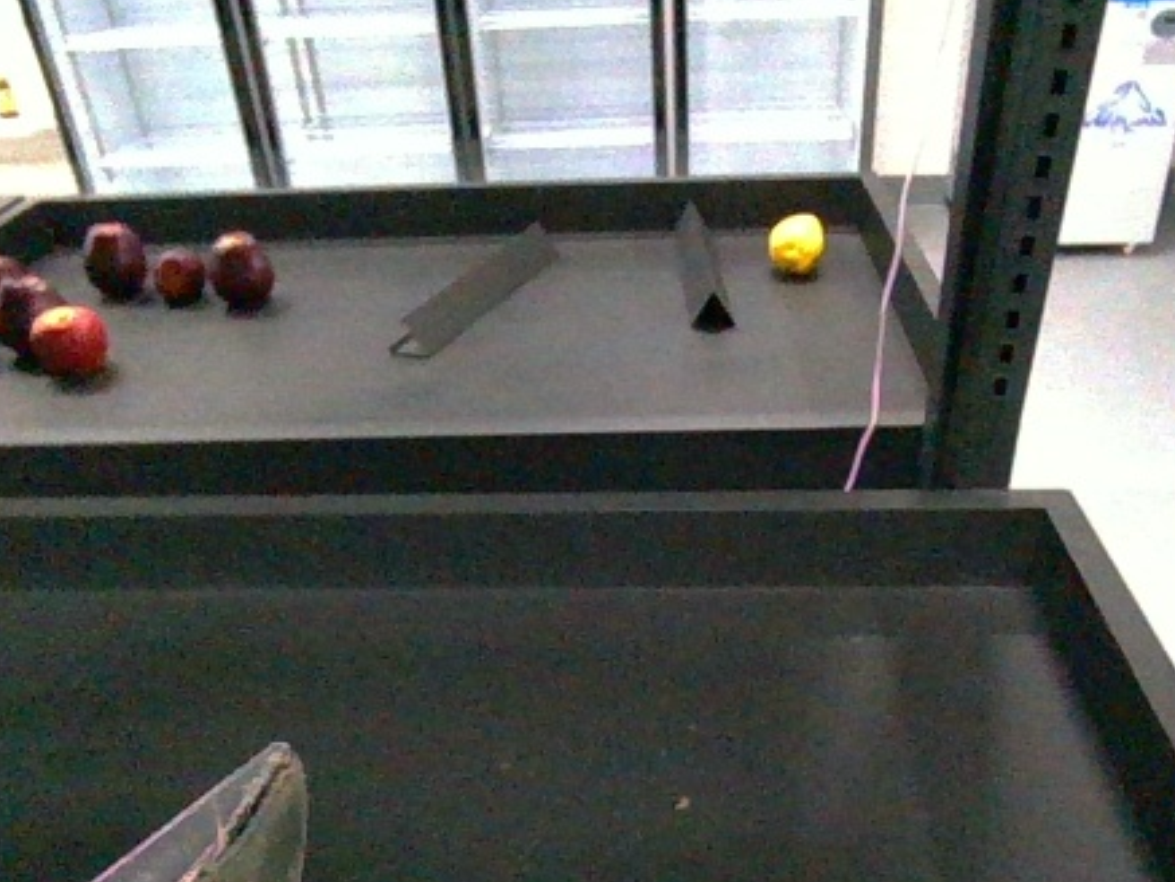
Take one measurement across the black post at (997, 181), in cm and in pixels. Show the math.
True span ~ 7.2 cm
Opposite edges: (956, 173), (1067, 197)
Span in the image = sqrt((1067 - 956)**2 + (197 - 173)**2) = 114 px
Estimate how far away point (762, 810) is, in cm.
63.0
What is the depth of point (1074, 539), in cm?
73.4
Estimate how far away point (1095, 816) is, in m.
0.620
